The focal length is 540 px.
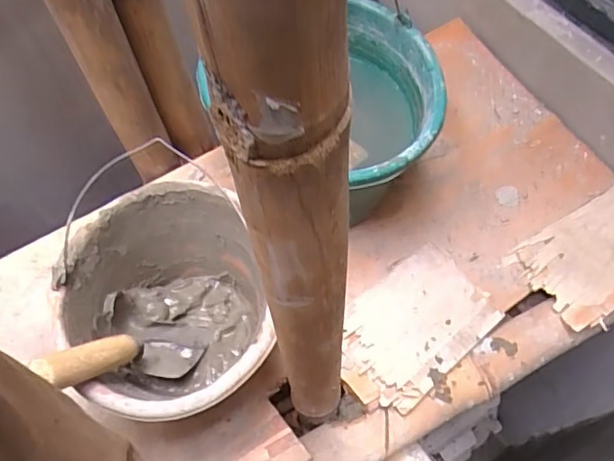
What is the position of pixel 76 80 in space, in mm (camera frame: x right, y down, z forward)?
(-351, -227, 823)

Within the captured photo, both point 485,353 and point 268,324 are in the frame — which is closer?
point 268,324

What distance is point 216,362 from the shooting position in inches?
25.63

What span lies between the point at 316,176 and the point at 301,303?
0.13m

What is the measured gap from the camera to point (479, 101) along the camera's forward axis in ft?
2.95

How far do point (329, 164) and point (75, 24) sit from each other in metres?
0.46

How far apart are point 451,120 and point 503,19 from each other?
0.18m

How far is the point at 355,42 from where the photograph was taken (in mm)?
739

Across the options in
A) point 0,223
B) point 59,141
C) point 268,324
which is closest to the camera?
point 268,324

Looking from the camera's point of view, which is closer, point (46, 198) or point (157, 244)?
point (157, 244)

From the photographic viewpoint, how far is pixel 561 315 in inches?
28.30

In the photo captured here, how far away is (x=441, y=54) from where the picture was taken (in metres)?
0.92

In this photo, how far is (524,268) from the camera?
76.6cm

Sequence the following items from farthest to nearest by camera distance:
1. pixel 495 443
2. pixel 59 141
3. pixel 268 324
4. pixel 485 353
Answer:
pixel 495 443 → pixel 59 141 → pixel 485 353 → pixel 268 324

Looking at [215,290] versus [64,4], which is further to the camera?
[215,290]

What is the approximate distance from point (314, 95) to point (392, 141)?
1.986 ft

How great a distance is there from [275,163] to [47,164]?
2.865 ft

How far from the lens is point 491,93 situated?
902 mm

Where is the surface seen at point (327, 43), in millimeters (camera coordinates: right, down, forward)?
(6, -59, 170)

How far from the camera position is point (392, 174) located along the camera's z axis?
0.60m

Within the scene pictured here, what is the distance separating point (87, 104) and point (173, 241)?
0.33 meters

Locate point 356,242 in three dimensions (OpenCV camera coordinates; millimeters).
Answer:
(71, 18, 778)

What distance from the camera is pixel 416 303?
2.371 feet
